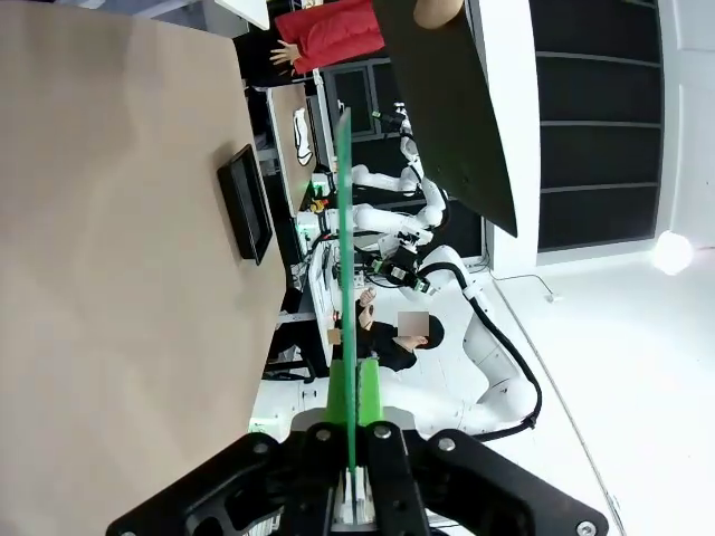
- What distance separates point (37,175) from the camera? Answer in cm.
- Approximately 21.7 cm
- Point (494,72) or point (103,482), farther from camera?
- Point (494,72)
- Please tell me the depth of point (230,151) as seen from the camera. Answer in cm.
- Approximately 66.1 cm
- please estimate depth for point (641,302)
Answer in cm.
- Approximately 405.9 cm
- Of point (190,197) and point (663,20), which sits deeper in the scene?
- Point (663,20)
